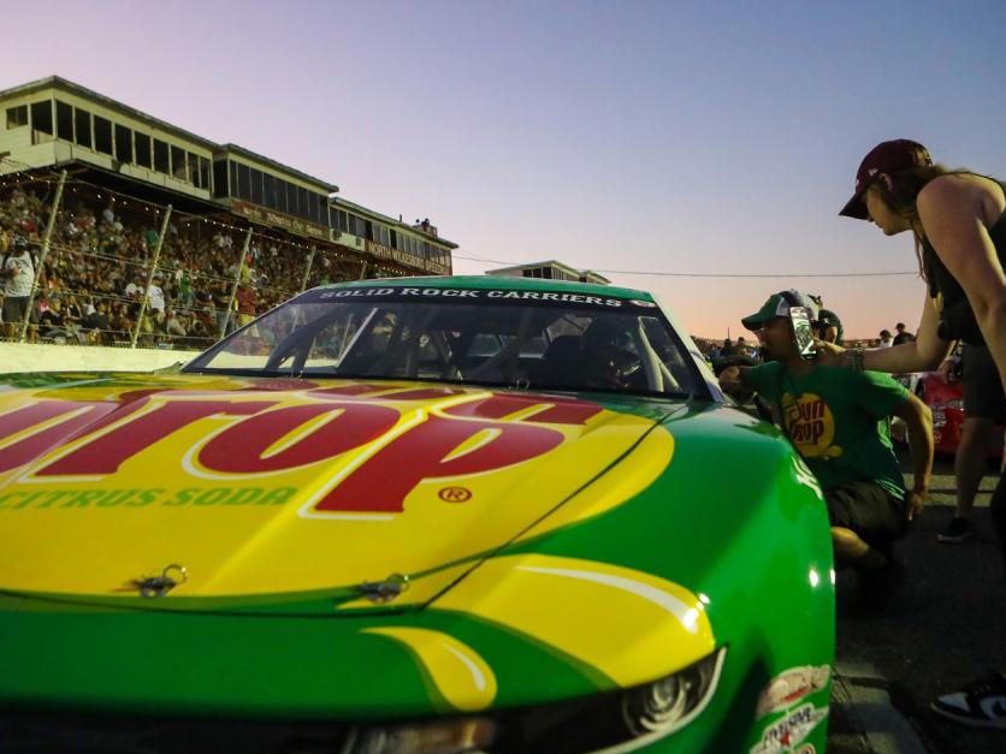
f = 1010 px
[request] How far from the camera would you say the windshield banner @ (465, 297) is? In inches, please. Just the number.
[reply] 118.1
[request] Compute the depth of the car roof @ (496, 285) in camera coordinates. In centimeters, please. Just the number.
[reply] 310.8
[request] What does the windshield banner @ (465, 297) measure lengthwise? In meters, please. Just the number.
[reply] 1.058
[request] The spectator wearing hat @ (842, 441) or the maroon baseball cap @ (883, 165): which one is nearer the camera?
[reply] maroon baseball cap
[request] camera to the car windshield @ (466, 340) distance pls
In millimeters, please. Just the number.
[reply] 2800
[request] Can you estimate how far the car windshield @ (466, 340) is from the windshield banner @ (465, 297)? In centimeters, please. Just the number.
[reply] 24.2
